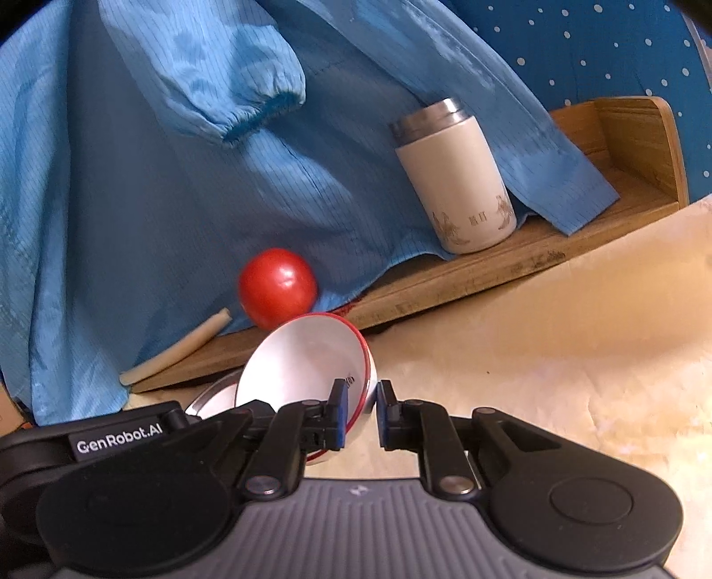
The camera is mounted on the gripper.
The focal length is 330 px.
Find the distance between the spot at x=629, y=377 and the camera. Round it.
14cm
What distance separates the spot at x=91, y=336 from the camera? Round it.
37cm
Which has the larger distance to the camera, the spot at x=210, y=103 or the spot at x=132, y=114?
The spot at x=132, y=114
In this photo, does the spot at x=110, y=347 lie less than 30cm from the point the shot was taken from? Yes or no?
No
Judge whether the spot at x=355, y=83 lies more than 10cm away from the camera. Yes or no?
Yes
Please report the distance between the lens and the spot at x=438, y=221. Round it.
23cm
